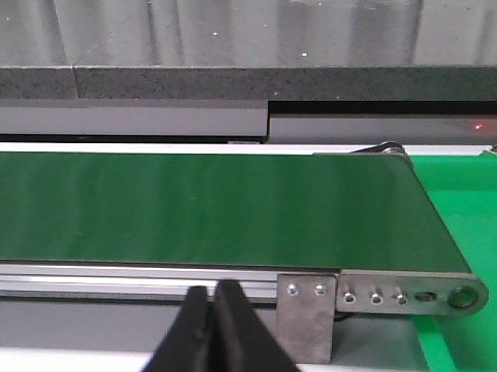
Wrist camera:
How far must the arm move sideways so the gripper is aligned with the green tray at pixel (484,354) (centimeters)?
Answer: Estimate: 16 centimeters to the right.
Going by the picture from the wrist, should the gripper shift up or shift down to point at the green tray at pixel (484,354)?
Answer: Head down to aim at the green tray at pixel (484,354).
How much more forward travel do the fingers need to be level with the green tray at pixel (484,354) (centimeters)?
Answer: About 15 centimeters, forward only.
